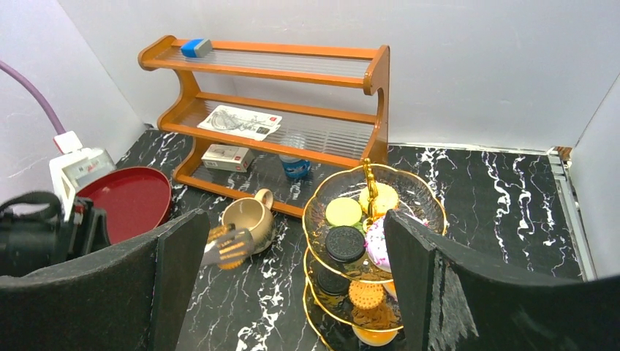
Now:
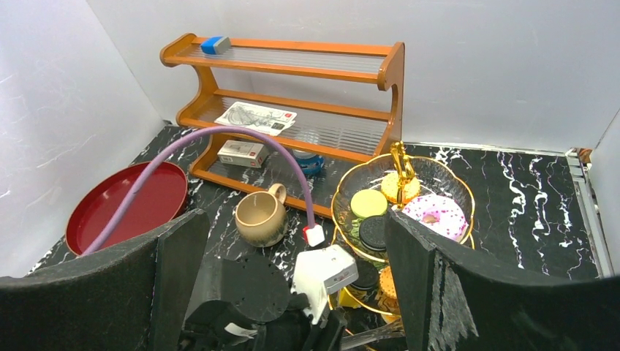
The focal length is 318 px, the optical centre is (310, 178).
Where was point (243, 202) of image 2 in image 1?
[229, 208]
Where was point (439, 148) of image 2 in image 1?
[424, 149]
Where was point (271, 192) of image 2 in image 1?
[258, 198]
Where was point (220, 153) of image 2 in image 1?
[204, 158]
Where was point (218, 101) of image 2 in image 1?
[200, 104]
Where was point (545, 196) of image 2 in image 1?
[528, 195]
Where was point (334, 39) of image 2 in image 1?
[318, 40]
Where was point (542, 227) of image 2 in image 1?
[526, 226]
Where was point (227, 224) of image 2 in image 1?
hidden
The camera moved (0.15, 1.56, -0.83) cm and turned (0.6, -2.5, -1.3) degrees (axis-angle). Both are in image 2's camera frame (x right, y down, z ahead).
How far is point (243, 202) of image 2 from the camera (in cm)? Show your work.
Match in image 1: (229, 208)
Lens distortion: small
With the camera's turn undone = (229, 208) rotated by (-0.6, 2.5, 1.3) degrees = (243, 209)
Disparity in y = 209 − 202 = 7 px, too small to triangulate
Depth by eye ≈ 63.0 cm
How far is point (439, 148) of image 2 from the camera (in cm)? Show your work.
Match in image 1: (424, 149)
Lens distortion: small
With the camera's turn undone = (424, 149) rotated by (-0.6, 2.5, 1.3) degrees = (440, 155)
Disparity in y = 155 − 148 = 7 px, too small to triangulate
Depth by eye ≈ 75.4 cm
